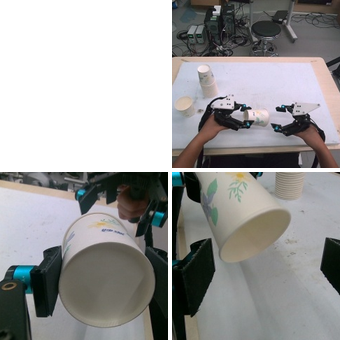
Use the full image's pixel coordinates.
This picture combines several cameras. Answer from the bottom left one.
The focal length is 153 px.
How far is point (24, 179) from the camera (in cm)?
180.6
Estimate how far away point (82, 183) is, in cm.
241.4
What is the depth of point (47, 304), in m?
0.077
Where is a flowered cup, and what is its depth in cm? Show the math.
Position in the image: (106, 277)
Endpoints: (61, 267), (154, 274)
Apparent size = sqrt((154 - 61)^2 + (274 - 267)^2) = 93 px
Physical size ≈ 5.0 cm
Distance from the camera = focal length * physical size / apparent size = 153 * 5.0 / 93 = 8.2 cm
